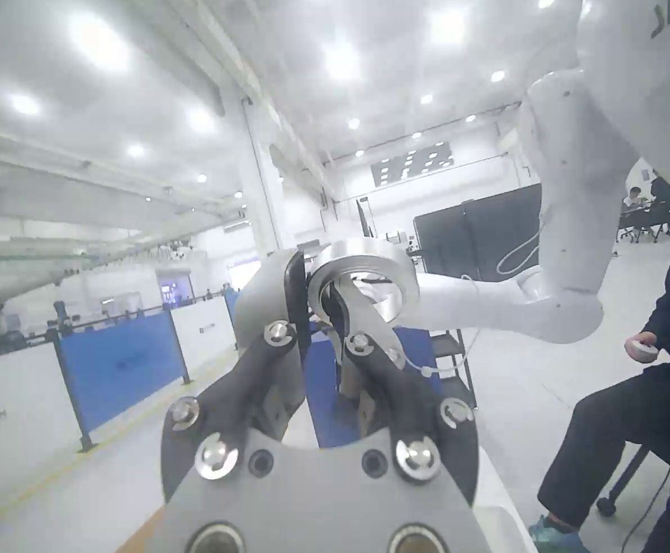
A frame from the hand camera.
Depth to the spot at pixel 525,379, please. 1.99 m.
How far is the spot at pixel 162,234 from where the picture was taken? 5.31 m.
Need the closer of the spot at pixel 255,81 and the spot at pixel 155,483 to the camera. The spot at pixel 155,483.
